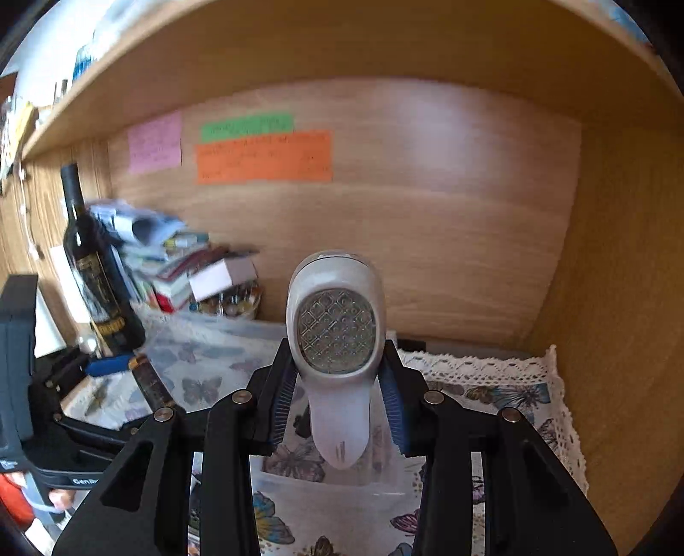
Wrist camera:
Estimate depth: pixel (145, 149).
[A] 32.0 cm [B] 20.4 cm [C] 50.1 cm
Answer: A
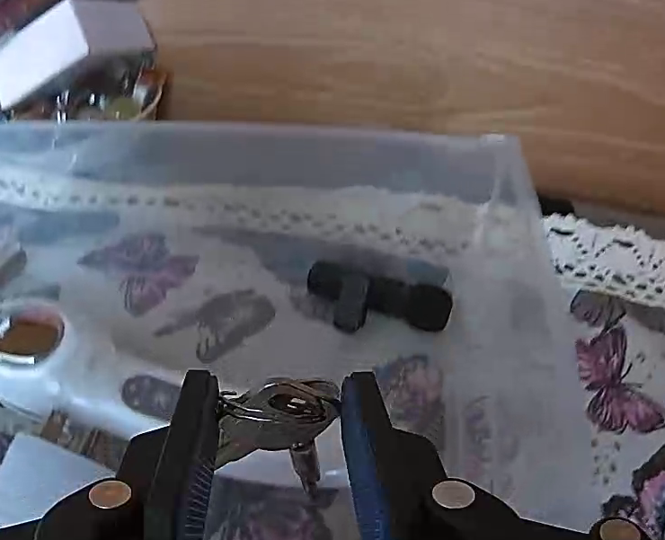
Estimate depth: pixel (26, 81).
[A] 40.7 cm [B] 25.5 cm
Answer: B
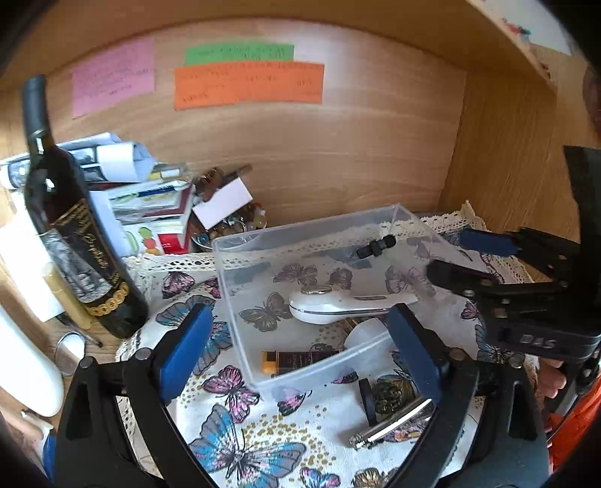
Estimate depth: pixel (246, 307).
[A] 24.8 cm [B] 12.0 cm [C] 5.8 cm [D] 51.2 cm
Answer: A
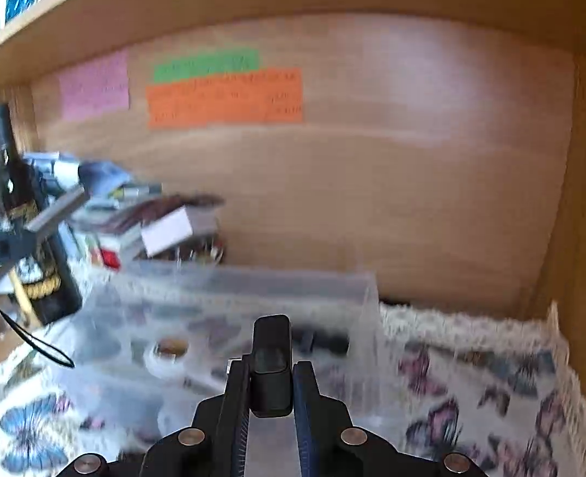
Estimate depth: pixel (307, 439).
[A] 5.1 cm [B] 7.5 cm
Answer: B
